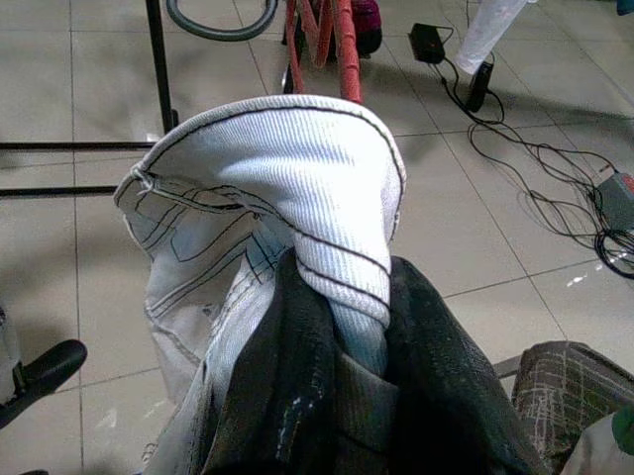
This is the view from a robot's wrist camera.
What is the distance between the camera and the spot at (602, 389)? The depth is 0.480 m.
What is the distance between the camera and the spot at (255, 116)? The depth is 0.074 m.
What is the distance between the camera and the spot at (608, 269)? The depth is 1.101 m.
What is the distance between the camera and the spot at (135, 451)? The depth is 0.725 m.
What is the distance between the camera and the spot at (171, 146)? The depth is 0.092 m.
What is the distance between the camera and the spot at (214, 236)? The depth is 0.128 m.
